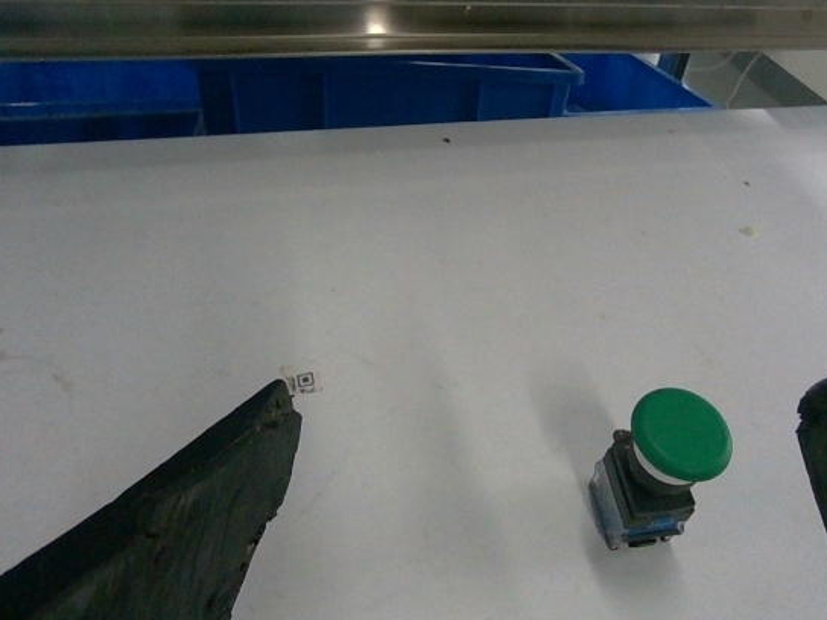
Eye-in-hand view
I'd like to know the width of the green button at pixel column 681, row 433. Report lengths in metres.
0.036 metres

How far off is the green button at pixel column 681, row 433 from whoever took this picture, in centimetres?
21.6 centimetres

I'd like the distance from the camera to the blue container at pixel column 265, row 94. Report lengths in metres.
0.677 metres

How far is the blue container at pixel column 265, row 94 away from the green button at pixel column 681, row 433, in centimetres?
61.3 centimetres

